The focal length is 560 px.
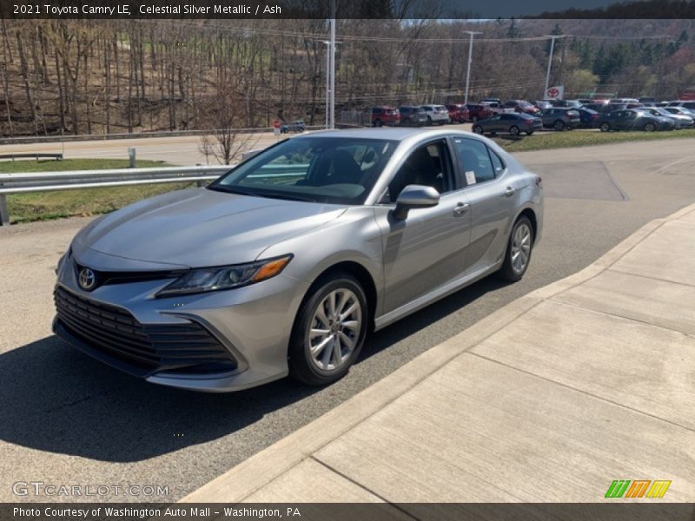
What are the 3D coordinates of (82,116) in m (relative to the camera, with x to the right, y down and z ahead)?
(-22.18, -12.06, 46.66)

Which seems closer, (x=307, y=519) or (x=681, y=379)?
(x=307, y=519)

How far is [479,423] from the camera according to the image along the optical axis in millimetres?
3133

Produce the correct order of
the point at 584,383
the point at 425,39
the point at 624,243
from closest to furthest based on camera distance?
the point at 584,383, the point at 624,243, the point at 425,39

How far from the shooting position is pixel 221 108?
16.2m

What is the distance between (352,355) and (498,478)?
1379 millimetres

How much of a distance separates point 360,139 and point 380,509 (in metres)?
3.05

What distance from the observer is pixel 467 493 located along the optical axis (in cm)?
257

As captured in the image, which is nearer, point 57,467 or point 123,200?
point 57,467

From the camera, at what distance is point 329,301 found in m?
3.54

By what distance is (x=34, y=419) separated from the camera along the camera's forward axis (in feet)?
10.5

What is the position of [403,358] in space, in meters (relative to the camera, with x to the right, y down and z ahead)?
(0.41, 0.72, 4.11)

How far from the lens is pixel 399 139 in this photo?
4.51 metres

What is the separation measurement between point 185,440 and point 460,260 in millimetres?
2730

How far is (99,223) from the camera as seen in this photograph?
392cm

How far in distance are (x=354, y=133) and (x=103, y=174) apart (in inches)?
236

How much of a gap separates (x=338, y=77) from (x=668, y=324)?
227 ft

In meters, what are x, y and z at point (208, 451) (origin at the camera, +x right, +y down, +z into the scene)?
(-0.75, 1.02, 2.97)

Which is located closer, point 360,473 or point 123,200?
point 360,473

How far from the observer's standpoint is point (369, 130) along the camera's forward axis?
5.12 m

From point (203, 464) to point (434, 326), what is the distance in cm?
243

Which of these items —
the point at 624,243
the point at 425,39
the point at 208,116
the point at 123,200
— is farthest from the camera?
the point at 425,39

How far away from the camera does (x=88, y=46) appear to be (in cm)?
4653
